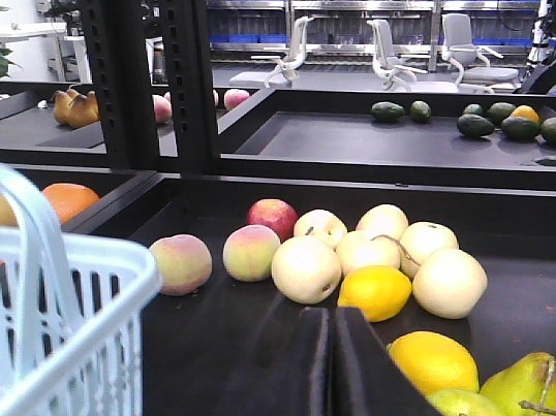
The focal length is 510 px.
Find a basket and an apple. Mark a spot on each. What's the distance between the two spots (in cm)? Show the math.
Basket: at (44, 363), depth ≈ 27.0 cm
Apple: at (306, 270), depth ≈ 59.9 cm
Difference across the image ≈ 12.3 cm
Depth difference = 59.9 - 27.0 = 32.9 cm
Total distance = √(difference across the image² + depth difference²) = √(12.3² + 32.9²) = 35.1 cm
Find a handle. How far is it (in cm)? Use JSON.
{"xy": [42, 244], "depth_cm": 28.1}
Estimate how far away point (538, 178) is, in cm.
88.1
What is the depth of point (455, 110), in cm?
153.9
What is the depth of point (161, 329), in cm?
58.9
